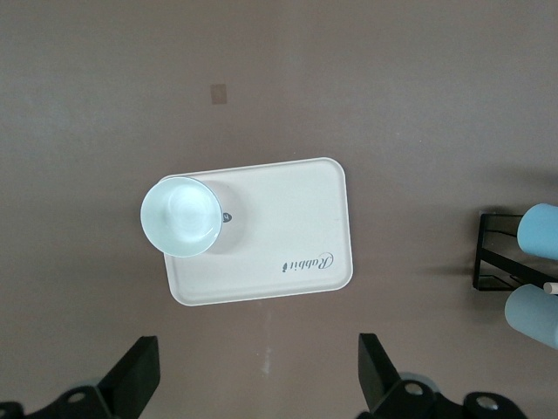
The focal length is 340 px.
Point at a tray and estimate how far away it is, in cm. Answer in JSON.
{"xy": [288, 218], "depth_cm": 55.5}
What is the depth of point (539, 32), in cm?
51.7
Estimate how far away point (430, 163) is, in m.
0.545
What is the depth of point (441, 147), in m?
0.542
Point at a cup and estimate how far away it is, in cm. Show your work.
Location: (180, 216)
Endpoints: (152, 187), (210, 246)
Span in pixels = √((210 − 152)² + (246 − 187)²) = 83 px
True span ≈ 12.2 cm
Distance = focal length × true span / span in pixels = 340 × 12.2 / 83 = 50.0 cm
